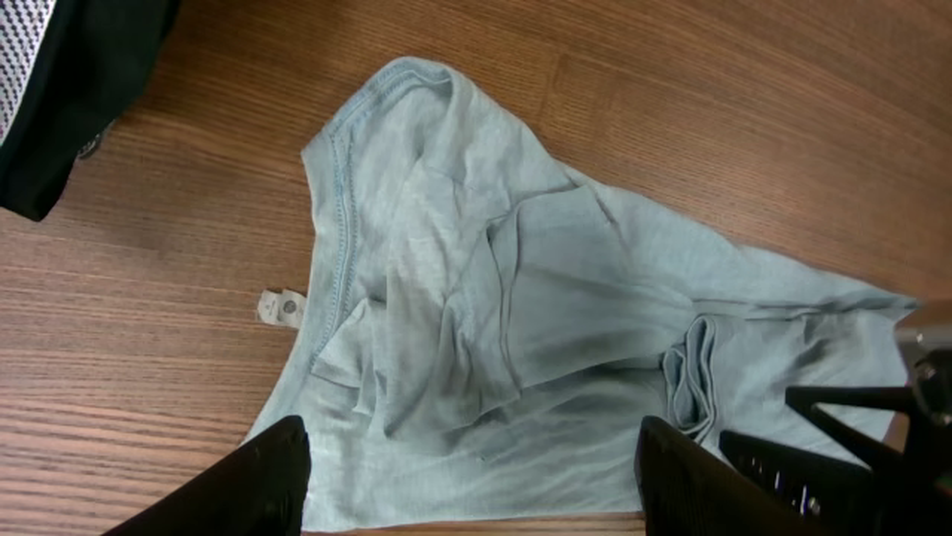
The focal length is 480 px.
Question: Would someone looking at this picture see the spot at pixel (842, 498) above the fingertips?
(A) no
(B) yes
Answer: A

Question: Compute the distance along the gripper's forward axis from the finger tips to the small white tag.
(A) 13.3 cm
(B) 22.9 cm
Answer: A

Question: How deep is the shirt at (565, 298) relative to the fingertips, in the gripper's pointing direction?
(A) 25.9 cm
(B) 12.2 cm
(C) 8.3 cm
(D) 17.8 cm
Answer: D

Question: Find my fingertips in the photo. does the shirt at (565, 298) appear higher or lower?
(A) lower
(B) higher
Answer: B

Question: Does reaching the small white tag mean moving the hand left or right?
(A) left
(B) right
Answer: A

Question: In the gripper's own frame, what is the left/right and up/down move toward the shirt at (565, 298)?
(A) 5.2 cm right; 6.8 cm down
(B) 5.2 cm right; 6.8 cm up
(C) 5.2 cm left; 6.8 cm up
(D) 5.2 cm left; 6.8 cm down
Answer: A

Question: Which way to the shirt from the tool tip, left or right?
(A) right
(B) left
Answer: A

